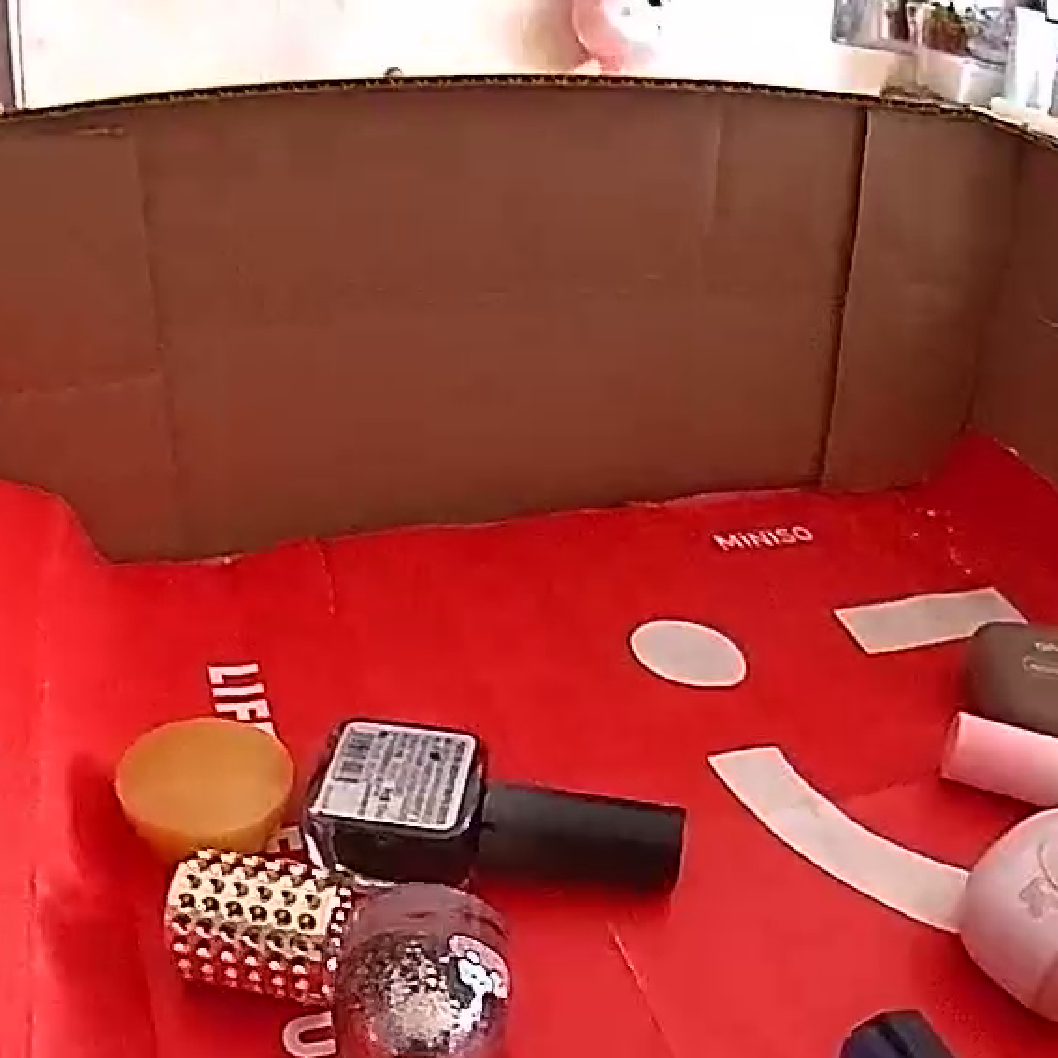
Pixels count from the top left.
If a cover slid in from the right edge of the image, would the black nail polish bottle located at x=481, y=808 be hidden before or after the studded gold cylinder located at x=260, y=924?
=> before
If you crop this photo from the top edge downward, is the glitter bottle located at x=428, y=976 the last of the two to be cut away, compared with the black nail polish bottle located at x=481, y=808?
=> yes
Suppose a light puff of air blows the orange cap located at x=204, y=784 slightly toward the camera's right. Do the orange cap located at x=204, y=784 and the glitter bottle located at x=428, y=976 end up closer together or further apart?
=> closer together
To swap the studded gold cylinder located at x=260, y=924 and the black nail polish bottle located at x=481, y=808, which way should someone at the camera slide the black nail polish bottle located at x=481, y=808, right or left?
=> left
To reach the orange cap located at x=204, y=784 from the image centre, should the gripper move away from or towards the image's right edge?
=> away from
